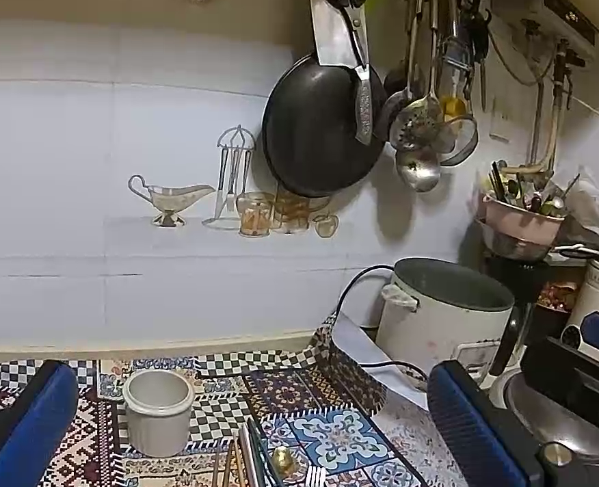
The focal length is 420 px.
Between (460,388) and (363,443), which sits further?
(363,443)

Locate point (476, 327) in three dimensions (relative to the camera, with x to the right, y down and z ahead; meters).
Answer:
(0.300, 0.139, 0.655)

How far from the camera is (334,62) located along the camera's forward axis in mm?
571

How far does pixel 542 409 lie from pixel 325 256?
46.4 cm

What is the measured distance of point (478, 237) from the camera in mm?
978

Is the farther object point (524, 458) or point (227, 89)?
point (227, 89)

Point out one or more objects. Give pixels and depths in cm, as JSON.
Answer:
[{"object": "rice cooker", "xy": [446, 314], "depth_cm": 66.0}, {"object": "gold spoon", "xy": [283, 462], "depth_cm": 51.1}, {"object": "white ceramic cup", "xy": [156, 420], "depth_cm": 45.4}]

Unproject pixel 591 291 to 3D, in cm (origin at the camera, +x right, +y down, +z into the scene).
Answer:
(67.8, 10.7, 79.3)

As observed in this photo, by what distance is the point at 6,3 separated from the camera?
1.309 feet

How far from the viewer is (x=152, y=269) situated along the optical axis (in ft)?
2.074

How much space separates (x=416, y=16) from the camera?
23.64 inches

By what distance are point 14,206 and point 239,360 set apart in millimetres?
459

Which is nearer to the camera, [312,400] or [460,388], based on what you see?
[460,388]

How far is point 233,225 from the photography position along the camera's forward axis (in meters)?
0.672

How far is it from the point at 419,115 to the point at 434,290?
1.074 feet

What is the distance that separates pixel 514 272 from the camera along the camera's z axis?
814 mm

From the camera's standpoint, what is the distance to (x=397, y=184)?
0.800m

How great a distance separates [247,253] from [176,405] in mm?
302
